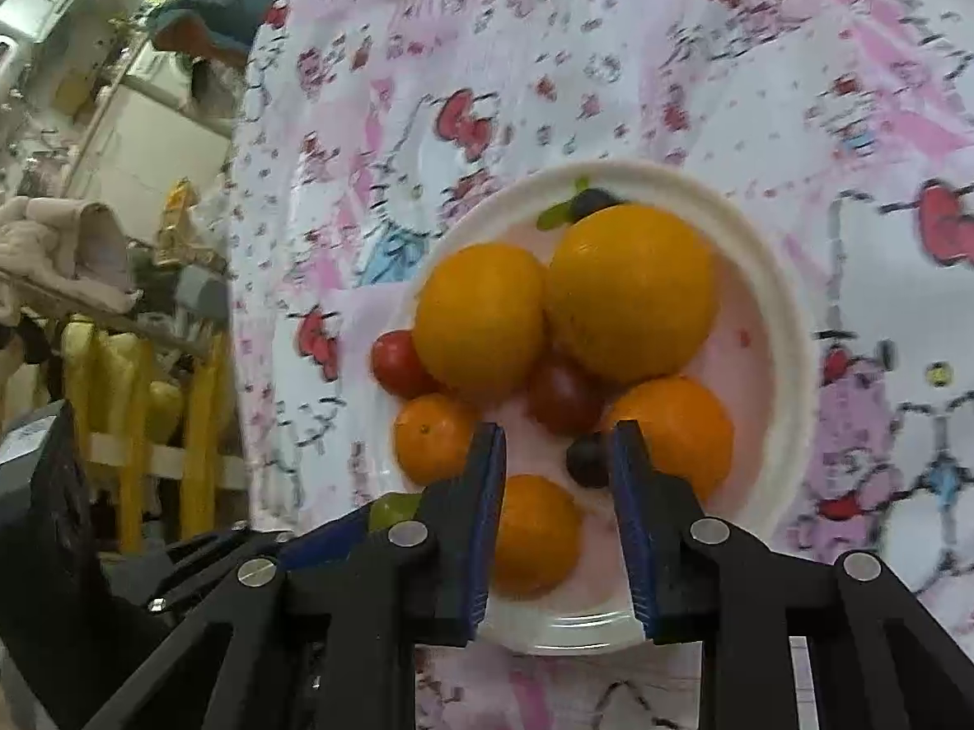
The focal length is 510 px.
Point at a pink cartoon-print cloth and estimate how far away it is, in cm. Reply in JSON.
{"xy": [929, 16], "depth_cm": 14.7}
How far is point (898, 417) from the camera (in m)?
0.131
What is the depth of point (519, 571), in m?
0.166
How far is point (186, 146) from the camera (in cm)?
195.5
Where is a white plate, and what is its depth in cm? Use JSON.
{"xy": [755, 361], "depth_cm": 16.5}
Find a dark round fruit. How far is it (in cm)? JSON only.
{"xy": [585, 458], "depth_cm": 17.9}
